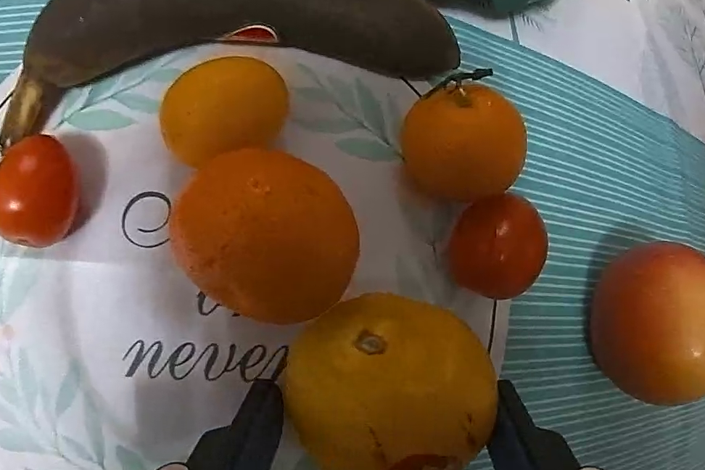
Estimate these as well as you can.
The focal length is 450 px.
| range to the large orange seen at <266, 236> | 9 cm |
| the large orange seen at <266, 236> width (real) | 4 cm |
